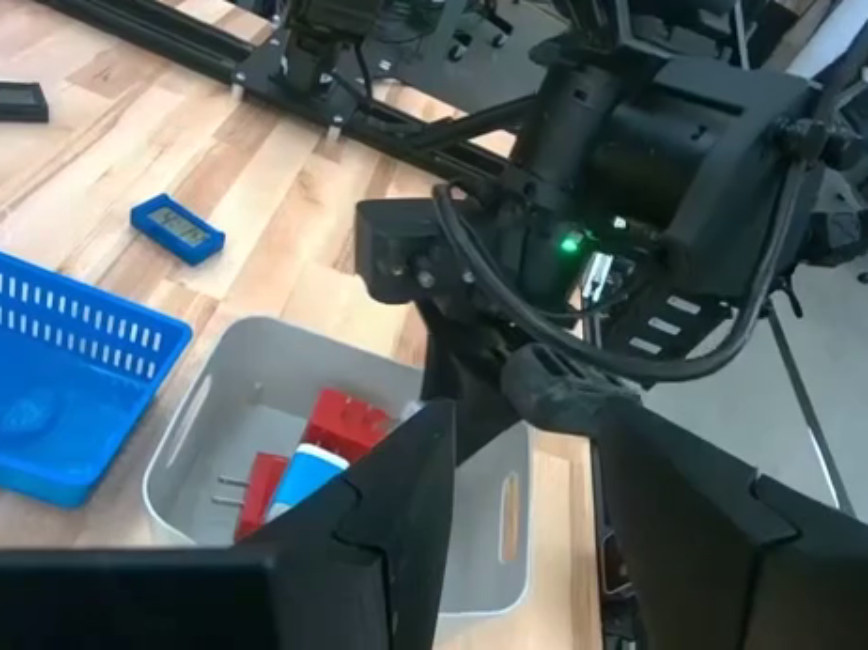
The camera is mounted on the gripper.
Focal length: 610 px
Looking at this photo, what's the depth of the red block located at 348,425? [mm] Reply in plain English. -> Estimated at 365 millimetres.
Compute the lateral displacement of the blue tray located at 21,359 from the center of the fingertips. [mm] Reply in plain English. -> Around 287 millimetres to the left.
Is the red block located at 348,425 left or right of the gripper, and by how much? [mm] Reply in plain English. -> Roughly 90 millimetres to the left for the red block located at 348,425.
With 300 millimetres more along my pointing direction, would I still be short of the blue tray located at 21,359? -> nope
